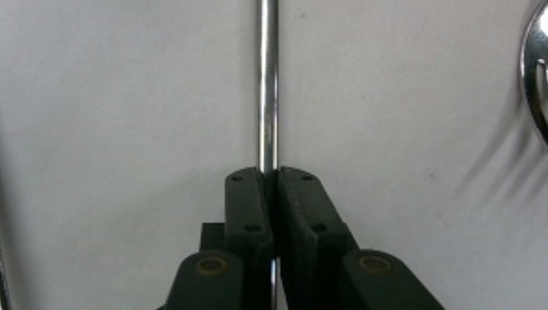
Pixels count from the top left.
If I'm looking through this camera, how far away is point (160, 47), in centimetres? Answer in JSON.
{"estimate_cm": 11}
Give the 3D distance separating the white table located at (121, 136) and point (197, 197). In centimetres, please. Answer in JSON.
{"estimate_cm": 3}
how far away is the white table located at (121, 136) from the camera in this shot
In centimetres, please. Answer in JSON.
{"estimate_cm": 11}
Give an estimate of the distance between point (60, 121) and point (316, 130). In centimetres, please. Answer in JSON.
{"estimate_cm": 7}
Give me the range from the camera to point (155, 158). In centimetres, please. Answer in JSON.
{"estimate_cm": 11}
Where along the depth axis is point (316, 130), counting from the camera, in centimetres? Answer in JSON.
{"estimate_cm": 11}
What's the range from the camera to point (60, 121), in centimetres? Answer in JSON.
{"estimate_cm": 11}
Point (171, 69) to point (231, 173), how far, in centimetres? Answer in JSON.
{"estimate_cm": 3}
